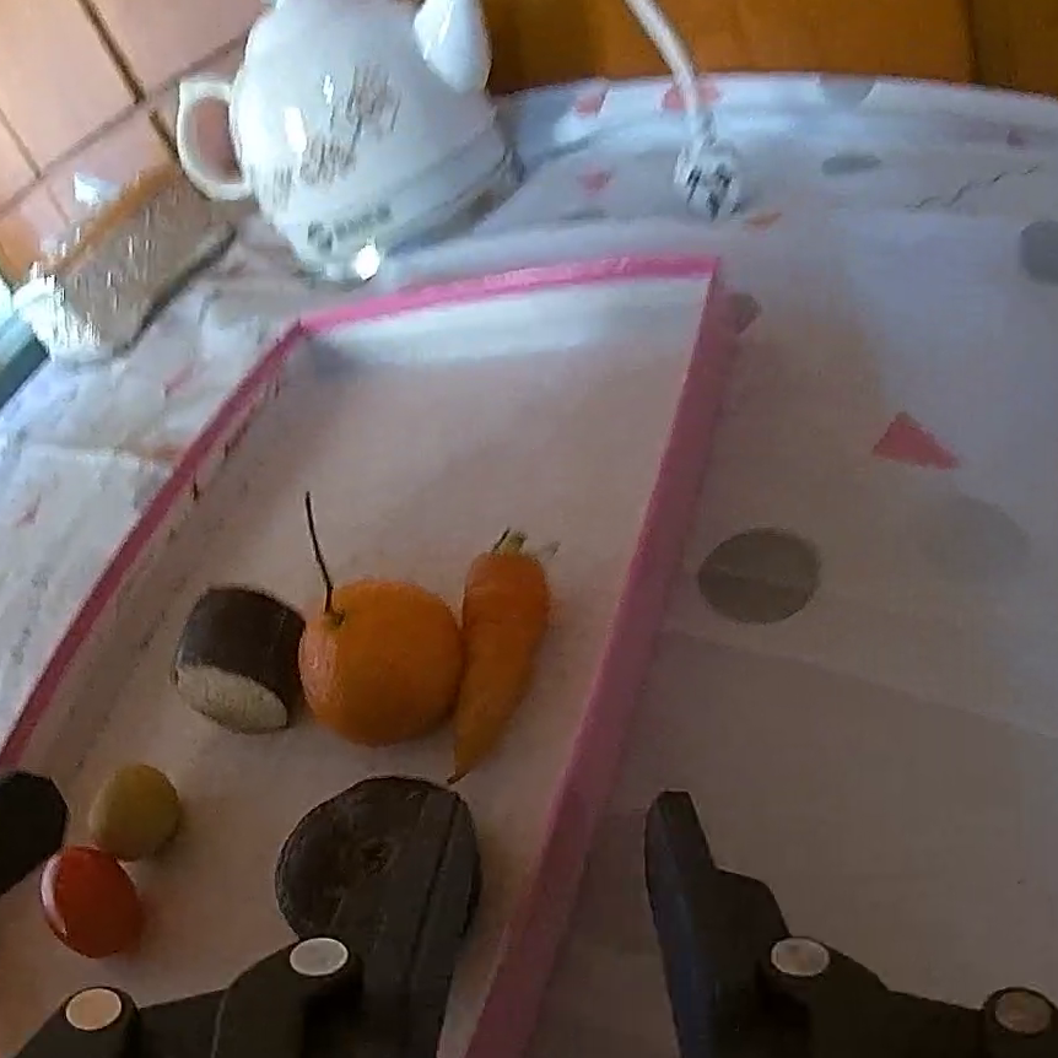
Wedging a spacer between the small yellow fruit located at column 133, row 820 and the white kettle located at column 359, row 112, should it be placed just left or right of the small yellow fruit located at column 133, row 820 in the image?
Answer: right
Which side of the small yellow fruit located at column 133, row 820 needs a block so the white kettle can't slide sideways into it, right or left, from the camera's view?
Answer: right
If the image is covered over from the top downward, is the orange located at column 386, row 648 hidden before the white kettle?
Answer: no
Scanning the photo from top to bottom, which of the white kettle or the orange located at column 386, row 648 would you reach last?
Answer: the orange
